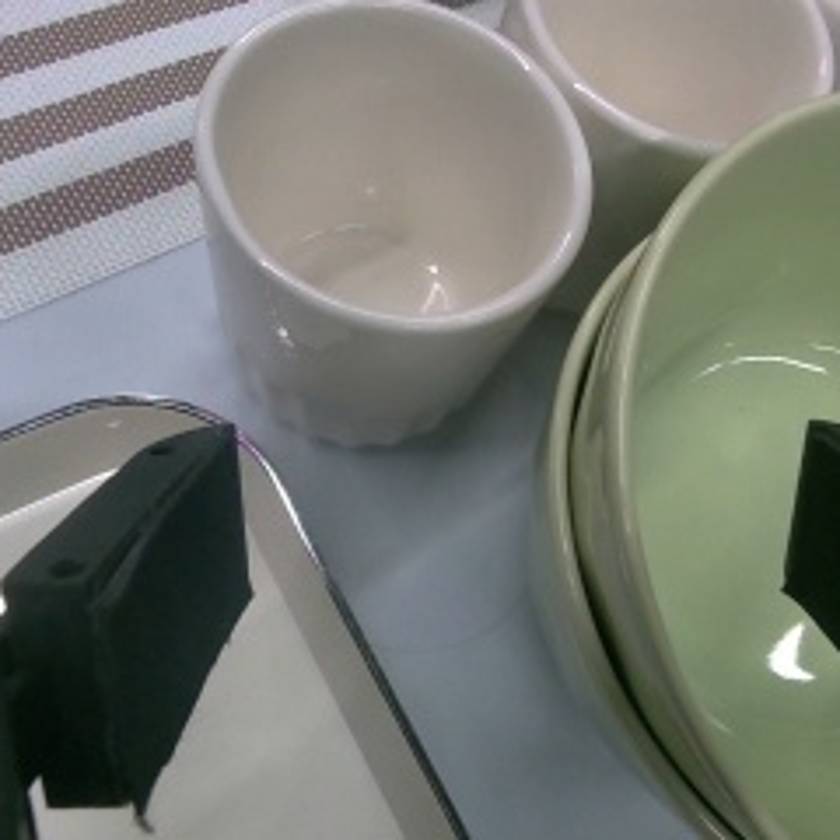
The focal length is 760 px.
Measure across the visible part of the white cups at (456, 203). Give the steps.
True size ~ 6.2 cm
Edges: (211, 248), (590, 180)
Size in pixels = sqrt((590 - 211)**2 + (248 - 180)**2) = 385 px
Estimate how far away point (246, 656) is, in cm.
14.7
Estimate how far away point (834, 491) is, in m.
0.094
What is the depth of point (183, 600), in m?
0.080
